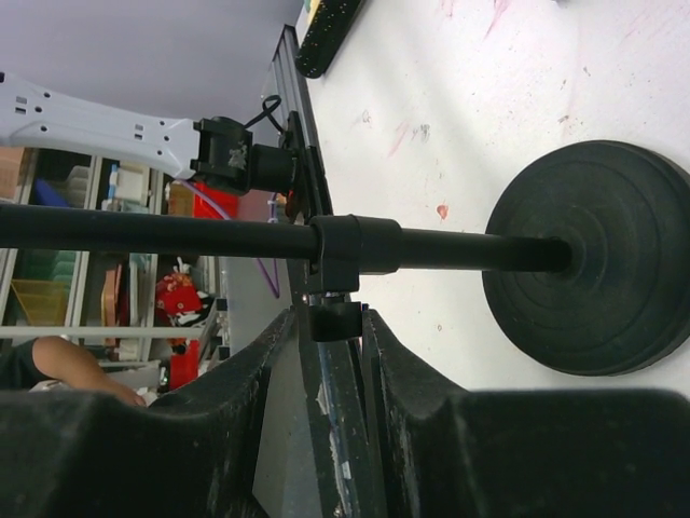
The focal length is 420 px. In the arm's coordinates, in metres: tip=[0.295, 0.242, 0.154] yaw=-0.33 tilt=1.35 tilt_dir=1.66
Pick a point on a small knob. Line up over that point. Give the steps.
Small knob: pixel (336, 321)
Going straight down, the gripper lands at: (330, 317)
Gap right in the picture ≈ 0.006 m
Gap up in the picture ≈ -0.002 m
Picture right, in the arm's axes = (cos(yaw), sin(yaw)) = (cos(-0.33), sin(-0.33)) = (0.946, -0.324)
Picture up, in the arm's axes = (-sin(yaw), cos(yaw)) = (0.324, 0.946)
Move = gap right × picture right + gap up × picture up = 0.006 × (0.946, -0.324) + (-0.002) × (0.324, 0.946) = (0.005, -0.004) m
Goal = tip + move = (0.295, 0.242) + (0.005, -0.004) = (0.300, 0.238) m
Length of the move = √(0.005² + (-0.004)²) = 0.006 m
Lined up before the move (within 0.02 m)? 0.006 < 0.02, so yes
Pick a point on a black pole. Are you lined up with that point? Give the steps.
Black pole: pixel (162, 233)
Going straight down, the gripper lands at: (330, 317)
Gap right in the picture ≈ 0.003 m
Gap up in the picture ≈ 0.021 m
Picture right, in the arm's axes = (cos(yaw), sin(yaw)) = (cos(-0.33), sin(-0.33)) = (0.946, -0.324)
Picture up, in the arm's axes = (-sin(yaw), cos(yaw)) = (0.324, 0.946)
Move = gap right × picture right + gap up × picture up = 0.003 × (0.946, -0.324) + 0.021 × (0.324, 0.946) = (0.010, 0.019) m
Goal = tip + move = (0.295, 0.242) + (0.010, 0.019) = (0.305, 0.261) m
Length of the move = √(0.010² + 0.019²) = 0.021 m
Lined up (within 0.02 m)? 0.021 ≥ 0.02, so no
